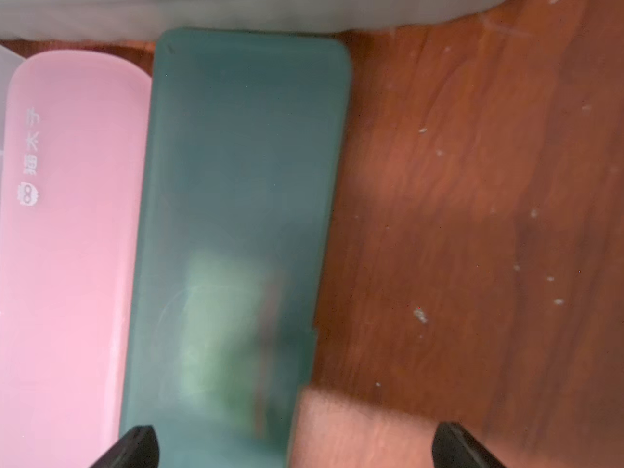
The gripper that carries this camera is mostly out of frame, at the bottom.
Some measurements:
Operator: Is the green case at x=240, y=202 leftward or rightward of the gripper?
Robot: left
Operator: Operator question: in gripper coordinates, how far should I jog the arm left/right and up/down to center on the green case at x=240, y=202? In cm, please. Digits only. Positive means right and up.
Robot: -2.2, 5.5
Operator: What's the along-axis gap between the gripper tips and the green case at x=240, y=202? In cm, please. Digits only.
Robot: 4.6
